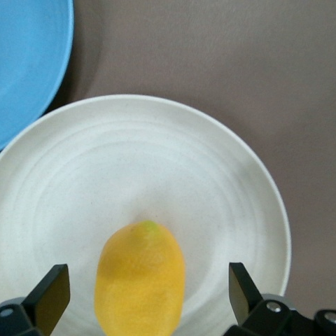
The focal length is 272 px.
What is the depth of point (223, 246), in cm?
21.0
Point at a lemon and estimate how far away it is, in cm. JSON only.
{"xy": [141, 280], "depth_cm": 16.8}
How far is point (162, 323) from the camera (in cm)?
17.1
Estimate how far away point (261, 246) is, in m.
0.198
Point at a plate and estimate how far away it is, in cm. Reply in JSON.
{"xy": [129, 154], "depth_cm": 20.2}
